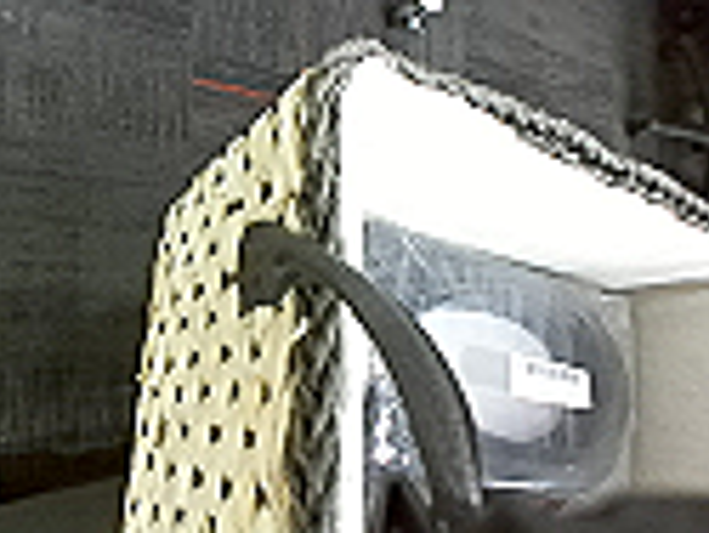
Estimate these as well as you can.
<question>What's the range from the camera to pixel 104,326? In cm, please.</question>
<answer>approx. 67.0 centimeters</answer>
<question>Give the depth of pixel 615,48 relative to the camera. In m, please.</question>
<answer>approx. 1.553 meters</answer>
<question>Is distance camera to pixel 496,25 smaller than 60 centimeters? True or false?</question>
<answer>false</answer>
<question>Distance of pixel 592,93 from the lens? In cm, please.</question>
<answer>approx. 145.6 centimeters</answer>
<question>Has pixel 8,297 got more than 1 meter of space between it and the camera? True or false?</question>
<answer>false</answer>
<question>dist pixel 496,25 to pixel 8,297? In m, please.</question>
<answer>approx. 1.151 meters</answer>
